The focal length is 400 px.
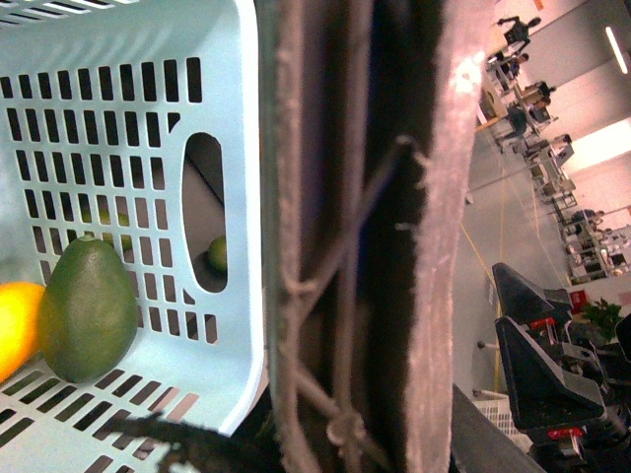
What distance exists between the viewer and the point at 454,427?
0.246 ft

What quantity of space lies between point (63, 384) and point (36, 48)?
0.749 feet

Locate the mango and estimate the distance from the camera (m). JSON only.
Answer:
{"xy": [15, 326], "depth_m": 0.252}

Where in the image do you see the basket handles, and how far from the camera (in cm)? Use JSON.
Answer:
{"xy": [245, 187], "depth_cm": 23.8}

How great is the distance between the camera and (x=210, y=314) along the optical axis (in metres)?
0.283

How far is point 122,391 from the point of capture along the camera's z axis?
0.887 feet

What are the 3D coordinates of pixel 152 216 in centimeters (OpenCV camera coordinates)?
(-11.3, -1.8, 27.2)

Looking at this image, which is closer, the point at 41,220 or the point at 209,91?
the point at 209,91

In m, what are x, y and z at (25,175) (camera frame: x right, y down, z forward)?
(-0.216, -0.049, 0.291)

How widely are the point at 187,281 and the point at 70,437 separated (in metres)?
0.117

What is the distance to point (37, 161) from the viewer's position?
0.932 ft

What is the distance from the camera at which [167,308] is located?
29.5 centimetres

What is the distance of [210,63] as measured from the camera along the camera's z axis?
0.225 metres

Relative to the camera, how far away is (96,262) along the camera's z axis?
266mm

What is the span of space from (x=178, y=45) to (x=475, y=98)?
0.695 feet

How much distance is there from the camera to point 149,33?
0.231m

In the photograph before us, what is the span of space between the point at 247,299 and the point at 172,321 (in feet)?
0.267

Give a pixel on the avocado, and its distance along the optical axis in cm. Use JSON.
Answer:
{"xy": [87, 310], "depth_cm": 25.7}

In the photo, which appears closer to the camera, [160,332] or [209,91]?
[209,91]
